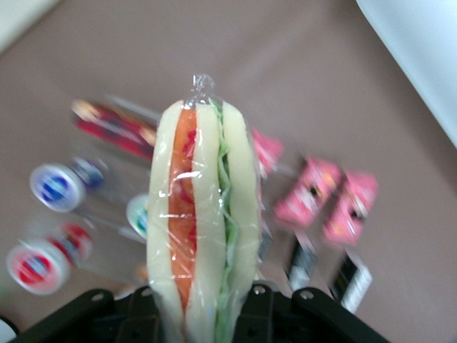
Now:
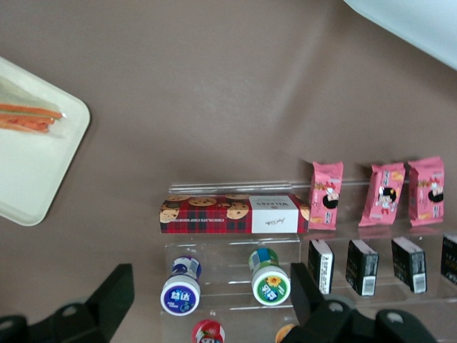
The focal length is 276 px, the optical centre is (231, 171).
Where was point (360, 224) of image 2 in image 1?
[275, 211]
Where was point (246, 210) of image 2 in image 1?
hidden
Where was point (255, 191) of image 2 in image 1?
hidden
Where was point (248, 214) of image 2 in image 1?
hidden
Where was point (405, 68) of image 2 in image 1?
[382, 84]
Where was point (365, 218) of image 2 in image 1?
[282, 206]
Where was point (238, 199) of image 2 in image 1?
hidden
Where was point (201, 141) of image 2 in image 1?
[159, 67]
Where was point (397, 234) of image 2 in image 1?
[306, 236]
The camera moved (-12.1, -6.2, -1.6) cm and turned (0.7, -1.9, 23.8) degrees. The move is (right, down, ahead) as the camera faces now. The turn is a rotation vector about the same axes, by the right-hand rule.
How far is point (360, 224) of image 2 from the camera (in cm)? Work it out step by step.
Match in image 1: (275, 211)
Lens distortion: small
Without the rotation = (275, 211) rotated by (-0.7, 1.9, -23.8) degrees = (297, 191)
Disparity in x = 297 − 360 = -63 px
Pixels from centre = 297 − 231 = 66 px
Depth = (focal length × move right − pixels from centre × move ahead) ÷ disparity = (276 × (-12.1) − 66 × (-1.6)) ÷ (-63) = (-3339.6 − (-105.6)) ÷ (-63) = -3234 ÷ (-63) = 51.3 cm
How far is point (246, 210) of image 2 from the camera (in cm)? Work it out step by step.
Match in image 1: hidden, so can't triangulate
Depth ≈ 43.2 cm
